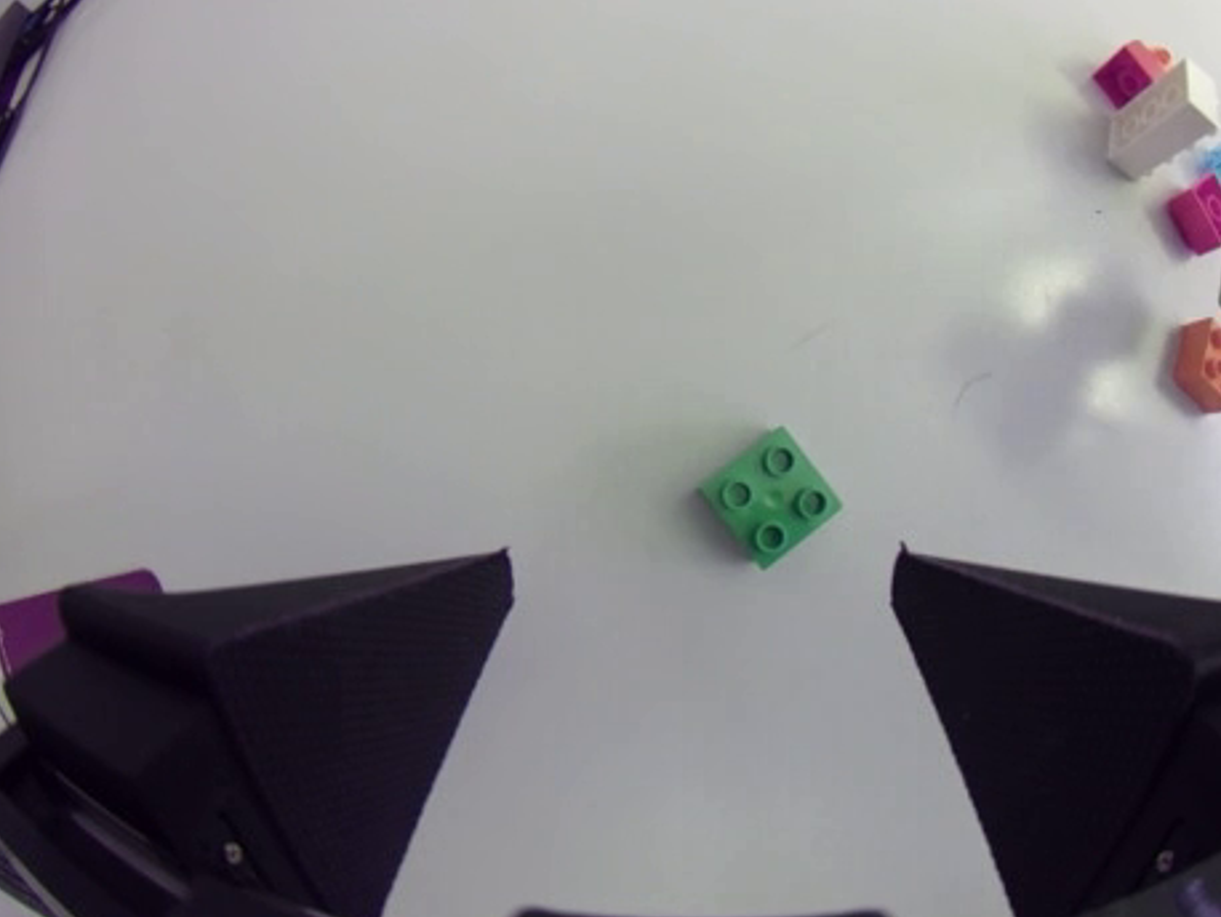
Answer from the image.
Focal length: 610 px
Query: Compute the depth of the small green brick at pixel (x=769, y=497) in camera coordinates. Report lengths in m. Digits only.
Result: 0.176
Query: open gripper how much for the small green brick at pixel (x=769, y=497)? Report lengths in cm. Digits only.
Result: 3.1
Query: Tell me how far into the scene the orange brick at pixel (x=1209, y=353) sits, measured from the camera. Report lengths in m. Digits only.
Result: 0.194
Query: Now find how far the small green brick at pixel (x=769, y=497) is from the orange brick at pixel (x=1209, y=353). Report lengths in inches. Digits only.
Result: 8.2
